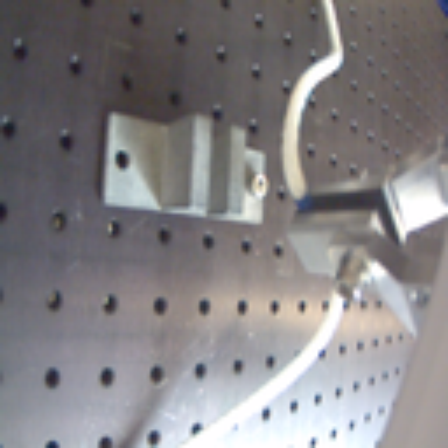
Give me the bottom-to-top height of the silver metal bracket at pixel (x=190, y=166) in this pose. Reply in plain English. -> Its top is 1.1 inches up.
